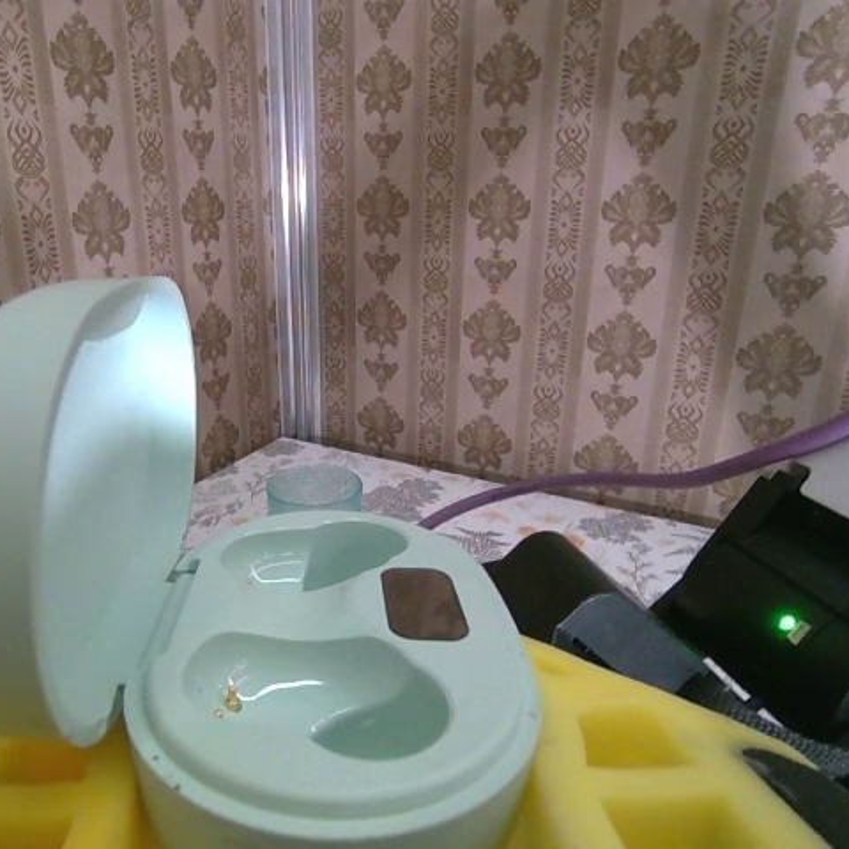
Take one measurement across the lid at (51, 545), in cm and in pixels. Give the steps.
True size ≈ 3.8 cm
Edge pixels: (28, 734), (84, 281)
Apparent size = √((84 − 28)² + (734 − 281)²) = 456 px
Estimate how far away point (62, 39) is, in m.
0.575
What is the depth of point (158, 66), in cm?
66.5
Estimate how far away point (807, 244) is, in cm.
61.0
